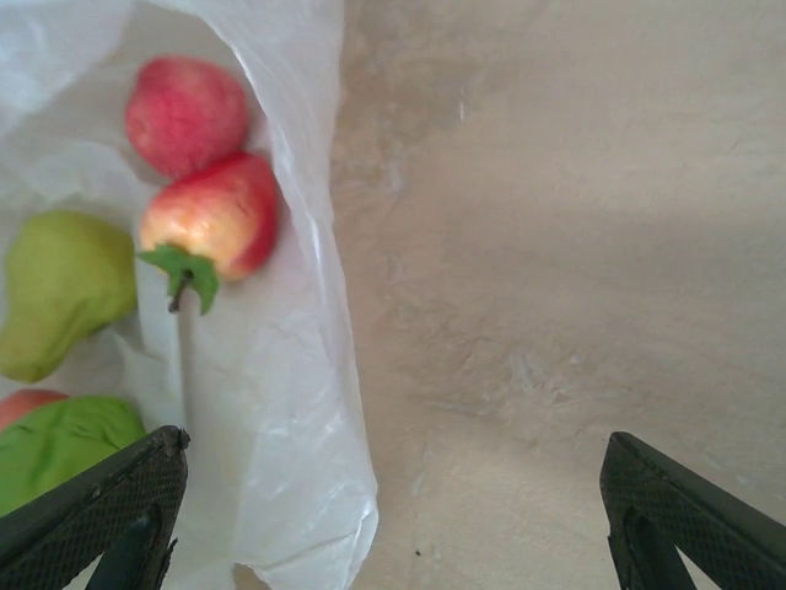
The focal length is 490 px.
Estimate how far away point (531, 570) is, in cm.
15.8
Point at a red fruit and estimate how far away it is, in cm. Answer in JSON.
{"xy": [187, 113], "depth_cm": 21.4}
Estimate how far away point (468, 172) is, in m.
0.21
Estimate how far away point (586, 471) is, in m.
0.16
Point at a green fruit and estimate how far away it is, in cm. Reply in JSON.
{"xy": [62, 289], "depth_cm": 23.2}
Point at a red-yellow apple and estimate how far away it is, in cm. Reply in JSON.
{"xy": [214, 215], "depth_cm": 20.7}
